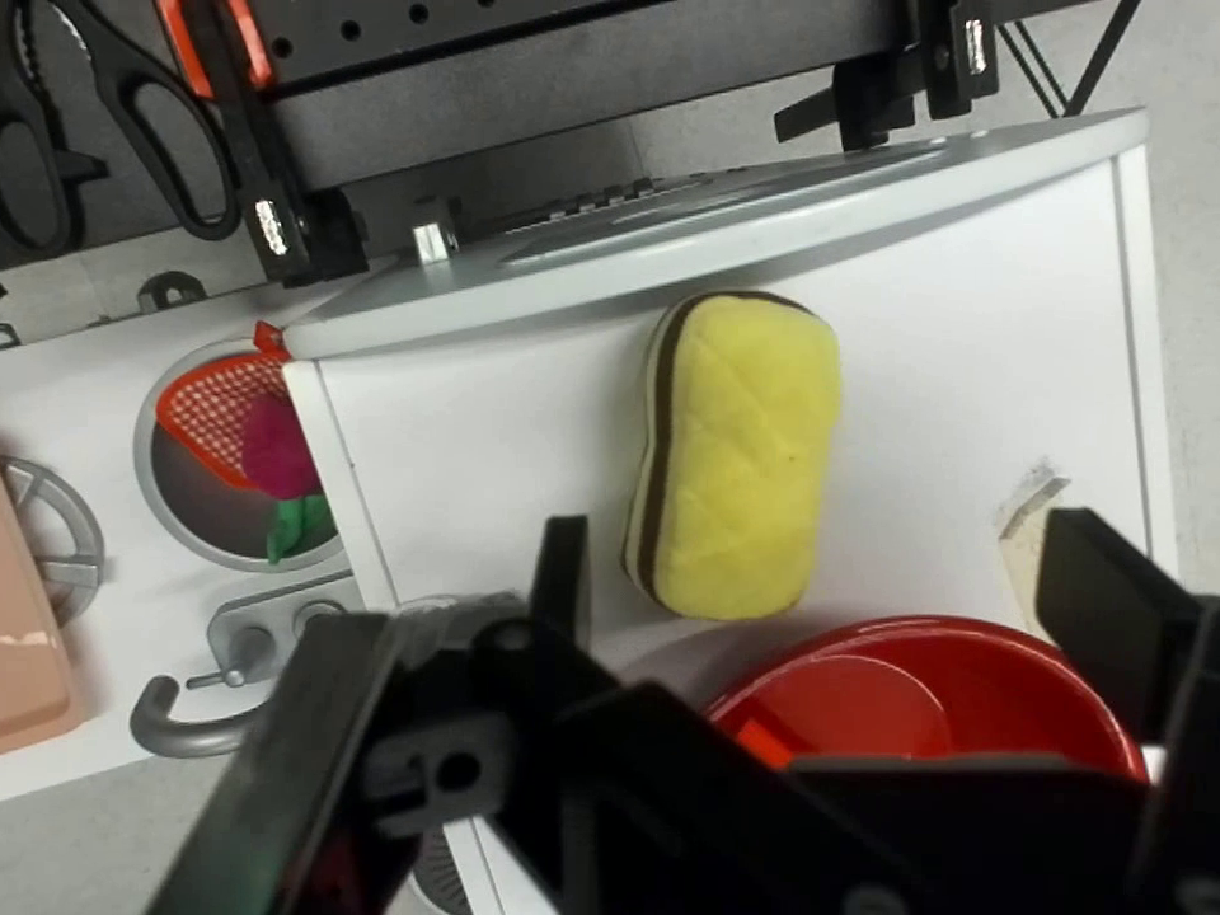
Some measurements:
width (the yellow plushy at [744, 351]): 5 cm.
